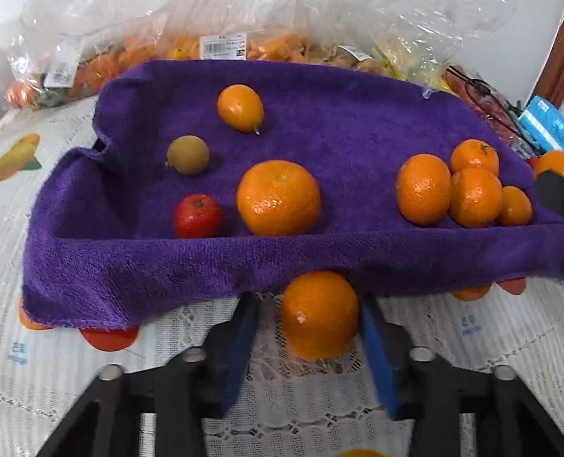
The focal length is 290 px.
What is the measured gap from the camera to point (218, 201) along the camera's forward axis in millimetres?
162

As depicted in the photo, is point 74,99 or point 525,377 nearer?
point 525,377

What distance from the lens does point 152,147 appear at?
18.4 cm

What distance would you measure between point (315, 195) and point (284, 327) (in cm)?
6.4

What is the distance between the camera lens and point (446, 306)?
0.456 feet

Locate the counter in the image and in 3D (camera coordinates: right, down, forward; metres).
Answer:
(312, 417), at (0.011, 0.077, 0.099)

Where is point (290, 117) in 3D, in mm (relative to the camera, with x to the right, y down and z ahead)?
(6, -94, 232)

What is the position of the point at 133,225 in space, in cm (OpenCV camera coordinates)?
(-8.1, -0.2, 14.2)

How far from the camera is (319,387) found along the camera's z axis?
0.11 meters

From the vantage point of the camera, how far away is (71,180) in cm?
11.3

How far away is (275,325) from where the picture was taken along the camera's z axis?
0.411 feet

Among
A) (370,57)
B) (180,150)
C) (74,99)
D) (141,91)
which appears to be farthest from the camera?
(370,57)

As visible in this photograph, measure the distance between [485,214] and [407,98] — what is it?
6.63 inches

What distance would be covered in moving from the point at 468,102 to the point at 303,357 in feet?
1.23

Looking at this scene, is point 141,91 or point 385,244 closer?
point 385,244

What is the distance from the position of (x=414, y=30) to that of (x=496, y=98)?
0.21 m

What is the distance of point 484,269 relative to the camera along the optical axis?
13.8 cm

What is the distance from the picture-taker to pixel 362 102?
10.36 inches
